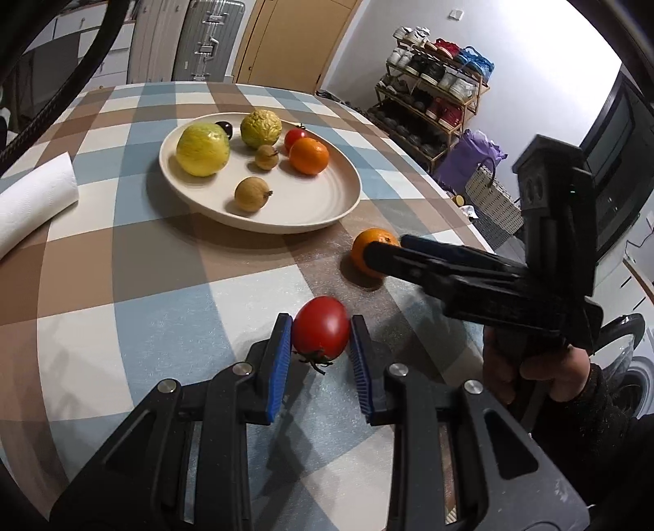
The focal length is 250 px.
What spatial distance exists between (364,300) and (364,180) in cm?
18.6

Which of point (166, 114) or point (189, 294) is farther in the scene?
point (166, 114)

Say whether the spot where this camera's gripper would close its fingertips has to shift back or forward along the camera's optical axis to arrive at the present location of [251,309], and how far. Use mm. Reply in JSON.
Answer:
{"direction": "forward", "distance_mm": 21}

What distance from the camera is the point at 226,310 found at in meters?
0.145

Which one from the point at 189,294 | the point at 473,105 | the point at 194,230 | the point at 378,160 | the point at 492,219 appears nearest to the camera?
the point at 189,294

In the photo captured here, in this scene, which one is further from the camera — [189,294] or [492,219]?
[492,219]

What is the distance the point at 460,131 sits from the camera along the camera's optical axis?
1.298 metres

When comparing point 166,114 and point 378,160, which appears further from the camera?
point 378,160

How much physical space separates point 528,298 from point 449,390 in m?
0.074

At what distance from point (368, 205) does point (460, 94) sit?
1.455 meters

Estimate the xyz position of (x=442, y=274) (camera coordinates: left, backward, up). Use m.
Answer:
(-0.068, -0.128, -0.010)

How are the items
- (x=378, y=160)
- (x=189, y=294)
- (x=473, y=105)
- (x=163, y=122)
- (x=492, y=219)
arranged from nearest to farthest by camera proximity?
(x=189, y=294) < (x=163, y=122) < (x=378, y=160) < (x=492, y=219) < (x=473, y=105)

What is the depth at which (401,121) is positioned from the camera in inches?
60.48

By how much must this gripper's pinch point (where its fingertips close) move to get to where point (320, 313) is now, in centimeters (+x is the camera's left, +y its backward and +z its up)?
(-0.1, 1.4, 0.8)

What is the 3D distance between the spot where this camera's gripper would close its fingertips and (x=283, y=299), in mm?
42

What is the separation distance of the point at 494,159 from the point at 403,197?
1.232m

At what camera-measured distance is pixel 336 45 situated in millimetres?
1868

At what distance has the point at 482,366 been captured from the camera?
0.621ft

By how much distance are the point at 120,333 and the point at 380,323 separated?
0.178 m

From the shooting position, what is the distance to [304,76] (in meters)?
2.075

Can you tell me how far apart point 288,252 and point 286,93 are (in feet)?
1.509

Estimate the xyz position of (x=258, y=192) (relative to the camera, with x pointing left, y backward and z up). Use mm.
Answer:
(46, -183, 49)

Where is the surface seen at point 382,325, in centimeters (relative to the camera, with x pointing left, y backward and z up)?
(-4.7, -18.1, -5.2)

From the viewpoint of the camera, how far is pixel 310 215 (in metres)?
0.223

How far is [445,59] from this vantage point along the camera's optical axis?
105.7 cm

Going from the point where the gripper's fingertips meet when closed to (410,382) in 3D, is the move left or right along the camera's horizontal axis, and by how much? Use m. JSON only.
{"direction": "right", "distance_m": 0.030}

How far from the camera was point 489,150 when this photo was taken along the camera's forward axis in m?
1.073
